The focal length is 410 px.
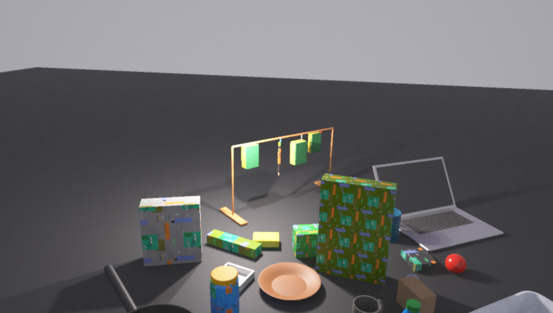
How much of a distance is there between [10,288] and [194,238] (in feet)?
1.711

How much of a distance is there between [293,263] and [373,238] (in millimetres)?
265

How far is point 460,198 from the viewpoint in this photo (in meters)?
1.820

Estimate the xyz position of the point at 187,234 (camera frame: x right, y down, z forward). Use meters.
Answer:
(-0.274, 0.240, 1.263)

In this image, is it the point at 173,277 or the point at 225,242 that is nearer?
the point at 173,277

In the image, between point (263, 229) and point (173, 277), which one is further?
point (263, 229)

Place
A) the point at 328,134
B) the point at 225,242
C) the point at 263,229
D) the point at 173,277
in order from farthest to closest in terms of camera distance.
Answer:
the point at 328,134 → the point at 263,229 → the point at 225,242 → the point at 173,277

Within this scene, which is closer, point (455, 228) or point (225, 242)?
point (225, 242)

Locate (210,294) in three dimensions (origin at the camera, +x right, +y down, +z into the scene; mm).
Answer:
(-162, 341, 1014)

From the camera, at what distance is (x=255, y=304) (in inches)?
43.87

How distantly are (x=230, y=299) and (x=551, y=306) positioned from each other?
31.45 inches

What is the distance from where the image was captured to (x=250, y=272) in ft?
3.983

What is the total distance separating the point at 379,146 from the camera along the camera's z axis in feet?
8.397

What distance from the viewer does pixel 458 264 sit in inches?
49.05

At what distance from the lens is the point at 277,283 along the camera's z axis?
1.198 metres

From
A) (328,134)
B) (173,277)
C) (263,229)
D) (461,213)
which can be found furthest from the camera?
(328,134)

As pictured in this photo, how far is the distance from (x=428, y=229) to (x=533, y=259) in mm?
337

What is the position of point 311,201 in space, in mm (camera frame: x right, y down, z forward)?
(149, 194, 1753)

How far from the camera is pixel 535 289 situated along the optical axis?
120.2cm

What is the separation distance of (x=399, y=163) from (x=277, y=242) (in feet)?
2.065

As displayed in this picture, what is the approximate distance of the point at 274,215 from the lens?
1623mm

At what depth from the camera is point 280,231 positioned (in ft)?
4.932

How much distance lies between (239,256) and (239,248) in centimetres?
2.5
